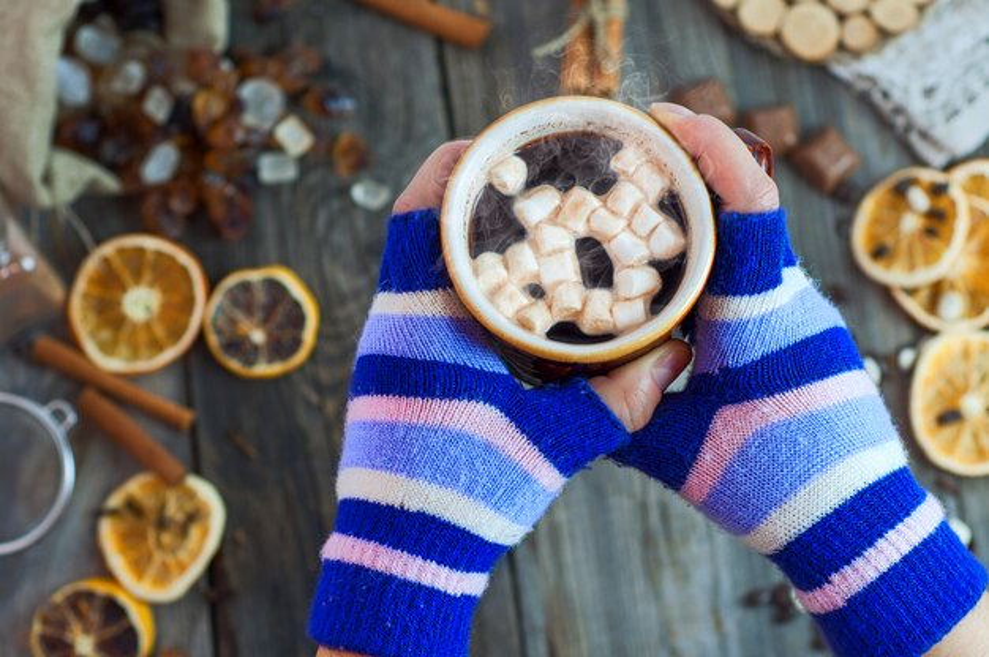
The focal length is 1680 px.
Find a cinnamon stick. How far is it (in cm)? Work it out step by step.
Position in the image: (108, 382)
Endpoints: (32, 345), (191, 424)
Size in pixels = √((191 - 32)² + (424 - 345)²) = 178 px
Actual size ≈ 7.6 cm
Distance = focal length · actual size / size in pixels = 1680 · 7.6 / 178 = 71.7 cm
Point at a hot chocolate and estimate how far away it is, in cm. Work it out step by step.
Position in the image: (579, 237)
Endpoints: (468, 232), (686, 242)
Size in pixels = √((686 - 468)² + (242 - 232)²) = 218 px
Actual size ≈ 6.8 cm
Distance = focal length · actual size / size in pixels = 1680 · 6.8 / 218 = 52.4 cm
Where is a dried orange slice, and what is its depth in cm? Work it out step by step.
Position in the image: (136, 304)
Endpoints: (94, 362), (180, 247)
Size in pixels = √((180 - 94)² + (362 - 247)²) = 144 px
Actual size ≈ 6.2 cm
Distance = focal length · actual size / size in pixels = 1680 · 6.2 / 144 = 72.3 cm
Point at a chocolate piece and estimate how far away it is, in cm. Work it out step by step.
Position in the image: (706, 100)
Endpoints: (676, 90), (733, 108)
Size in pixels = √((733 - 676)² + (108 - 90)²) = 60 px
Actual size ≈ 2.5 cm
Distance = focal length · actual size / size in pixels = 1680 · 2.5 / 60 = 70.0 cm
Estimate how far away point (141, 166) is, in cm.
72.9
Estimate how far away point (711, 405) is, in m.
0.560
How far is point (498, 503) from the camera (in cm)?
55.9
